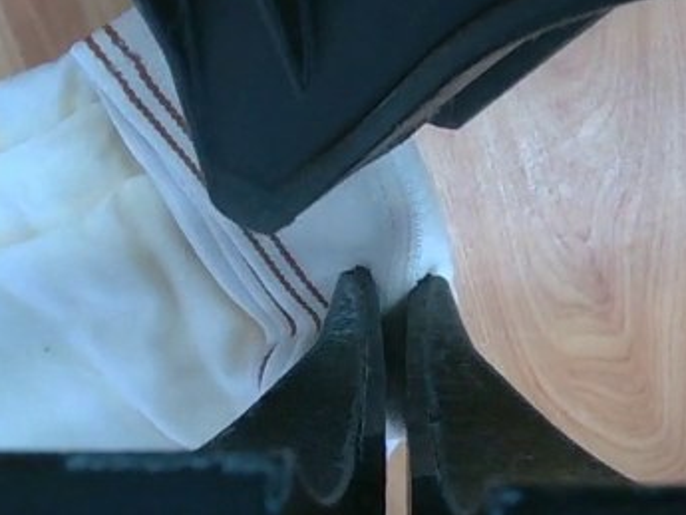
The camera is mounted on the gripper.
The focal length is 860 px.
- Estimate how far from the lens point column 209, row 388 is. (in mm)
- 174 millimetres
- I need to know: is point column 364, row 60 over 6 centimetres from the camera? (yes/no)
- yes
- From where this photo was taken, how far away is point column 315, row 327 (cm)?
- 16.2 centimetres
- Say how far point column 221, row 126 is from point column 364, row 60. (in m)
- 0.031 metres
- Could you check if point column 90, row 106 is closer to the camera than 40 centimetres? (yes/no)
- yes
